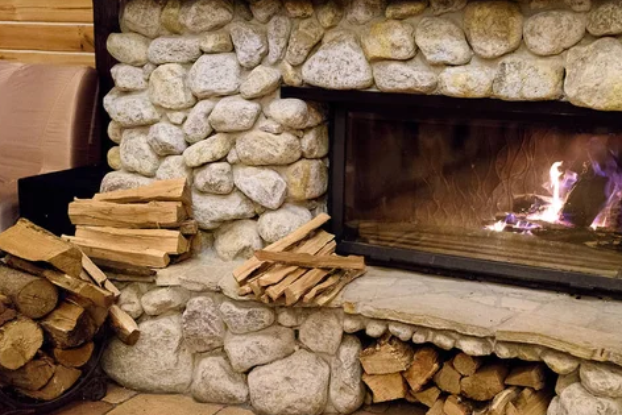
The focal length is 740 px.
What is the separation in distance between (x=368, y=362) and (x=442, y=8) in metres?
1.16

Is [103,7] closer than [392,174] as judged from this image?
No

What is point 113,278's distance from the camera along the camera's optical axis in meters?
2.67

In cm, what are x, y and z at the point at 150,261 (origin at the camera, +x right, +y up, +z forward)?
(-56, -19, 259)

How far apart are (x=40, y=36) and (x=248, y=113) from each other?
2.27m

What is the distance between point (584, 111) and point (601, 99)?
0.09m

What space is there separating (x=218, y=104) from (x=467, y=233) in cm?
102

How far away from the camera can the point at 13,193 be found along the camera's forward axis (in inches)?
134

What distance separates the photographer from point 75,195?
10.1 feet

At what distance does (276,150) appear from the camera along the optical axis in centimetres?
261

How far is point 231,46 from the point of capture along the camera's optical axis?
265 cm

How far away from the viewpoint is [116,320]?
2583 mm

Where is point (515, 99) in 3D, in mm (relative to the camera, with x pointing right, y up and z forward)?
(634, 335, 2265)

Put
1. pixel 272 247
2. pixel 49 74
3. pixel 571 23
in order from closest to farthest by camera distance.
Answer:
pixel 571 23 < pixel 272 247 < pixel 49 74

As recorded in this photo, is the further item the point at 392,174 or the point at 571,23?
the point at 392,174

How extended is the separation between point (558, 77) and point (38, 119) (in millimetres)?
2589

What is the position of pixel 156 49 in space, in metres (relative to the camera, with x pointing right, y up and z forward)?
(-0.56, 0.58, 2.73)

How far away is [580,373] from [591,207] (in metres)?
0.67

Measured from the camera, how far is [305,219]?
2.72 m

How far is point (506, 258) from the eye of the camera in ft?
8.30

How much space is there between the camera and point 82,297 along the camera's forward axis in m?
2.39

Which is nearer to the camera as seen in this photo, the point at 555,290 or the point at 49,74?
the point at 555,290

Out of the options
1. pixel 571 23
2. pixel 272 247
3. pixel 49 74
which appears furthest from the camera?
pixel 49 74
